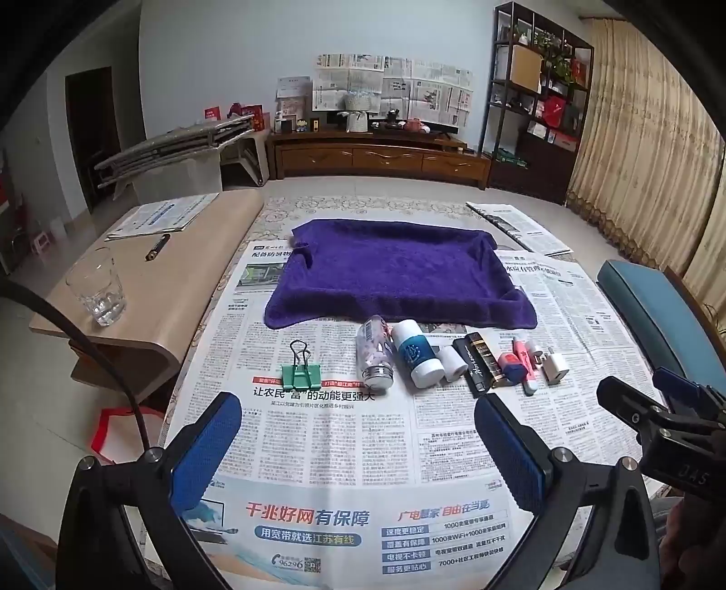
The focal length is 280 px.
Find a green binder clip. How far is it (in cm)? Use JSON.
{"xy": [301, 376], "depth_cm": 28.6}
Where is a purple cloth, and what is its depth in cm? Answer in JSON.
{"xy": [351, 269], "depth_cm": 43.5}
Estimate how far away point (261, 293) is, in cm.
39.4
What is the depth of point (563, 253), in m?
0.545
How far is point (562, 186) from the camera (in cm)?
204.6
